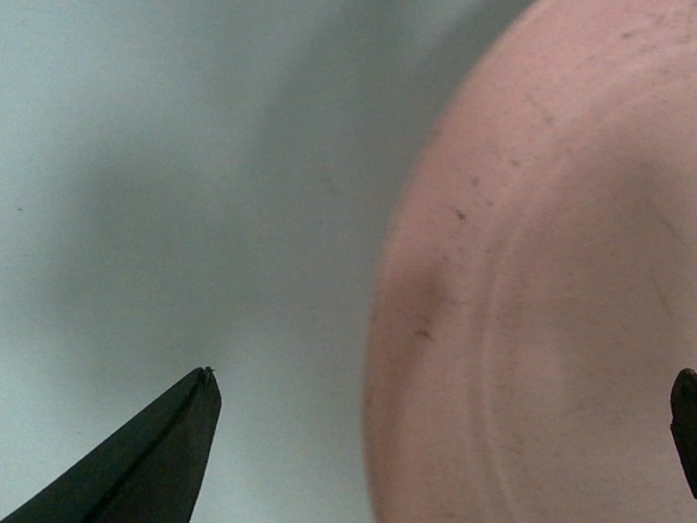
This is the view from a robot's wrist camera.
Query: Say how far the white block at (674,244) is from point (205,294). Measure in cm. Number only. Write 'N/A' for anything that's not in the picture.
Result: N/A
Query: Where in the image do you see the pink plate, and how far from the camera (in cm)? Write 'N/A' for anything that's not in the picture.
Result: (605,262), 13.8 cm
